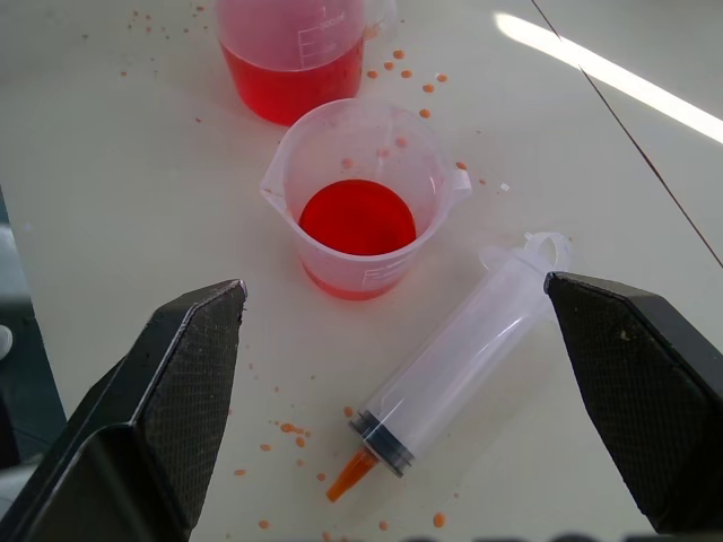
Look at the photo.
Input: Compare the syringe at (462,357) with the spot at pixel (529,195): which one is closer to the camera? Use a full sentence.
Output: Between the syringe at (462,357) and the spot at pixel (529,195), the one that comes first in depth is the syringe at (462,357).
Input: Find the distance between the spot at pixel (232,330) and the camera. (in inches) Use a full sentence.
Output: Looking through the camera, the spot at pixel (232,330) is about 3.7 in away.
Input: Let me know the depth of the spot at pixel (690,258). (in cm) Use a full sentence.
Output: Looking through the camera, the spot at pixel (690,258) is about 28.5 cm away.
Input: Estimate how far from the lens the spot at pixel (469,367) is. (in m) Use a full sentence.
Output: The estimated depth of the spot at pixel (469,367) from the camera is 0.228 m.
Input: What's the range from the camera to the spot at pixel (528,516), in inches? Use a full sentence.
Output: From where the picture was taken, the spot at pixel (528,516) is about 9.0 in away.
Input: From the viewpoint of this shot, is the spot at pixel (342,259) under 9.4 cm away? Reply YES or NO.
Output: NO
